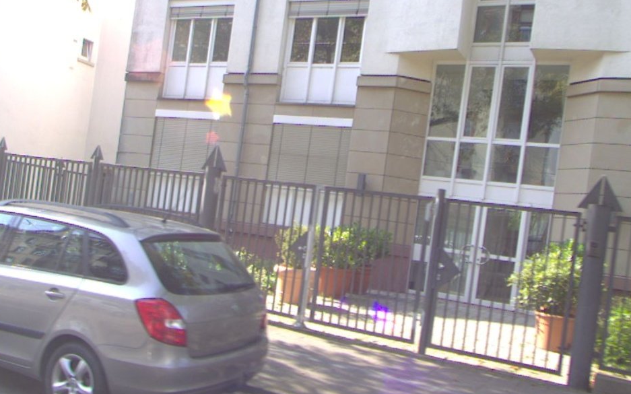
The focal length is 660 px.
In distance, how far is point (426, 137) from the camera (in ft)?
50.7

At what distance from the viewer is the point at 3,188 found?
40.3ft

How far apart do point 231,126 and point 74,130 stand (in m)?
12.3

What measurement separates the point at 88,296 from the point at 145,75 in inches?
574

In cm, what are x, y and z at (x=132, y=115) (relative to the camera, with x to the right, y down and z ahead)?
(-518, -221, 1852)

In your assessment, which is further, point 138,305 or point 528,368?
point 528,368

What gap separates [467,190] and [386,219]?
1891 mm

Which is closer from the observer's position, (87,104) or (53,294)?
(53,294)

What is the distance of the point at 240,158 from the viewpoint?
55.3ft

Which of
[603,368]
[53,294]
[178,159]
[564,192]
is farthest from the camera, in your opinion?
[178,159]

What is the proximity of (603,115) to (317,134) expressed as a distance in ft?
20.2

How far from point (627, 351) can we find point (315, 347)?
366 centimetres

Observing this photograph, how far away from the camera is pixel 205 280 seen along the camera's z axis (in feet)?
15.8

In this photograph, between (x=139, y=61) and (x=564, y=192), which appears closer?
(x=564, y=192)

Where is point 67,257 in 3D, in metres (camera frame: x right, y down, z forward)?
(-1.88, 0.44, 4.88)

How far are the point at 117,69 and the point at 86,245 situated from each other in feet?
77.2

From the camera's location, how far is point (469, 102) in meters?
16.4

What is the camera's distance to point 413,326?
10593 millimetres

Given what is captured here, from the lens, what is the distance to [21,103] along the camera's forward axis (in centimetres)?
2423

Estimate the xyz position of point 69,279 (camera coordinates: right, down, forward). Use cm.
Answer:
(-182, 58, 475)

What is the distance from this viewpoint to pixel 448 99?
16.7m

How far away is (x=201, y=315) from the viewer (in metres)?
4.62

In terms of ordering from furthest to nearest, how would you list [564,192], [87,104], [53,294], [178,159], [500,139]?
[87,104] → [178,159] → [500,139] → [564,192] → [53,294]
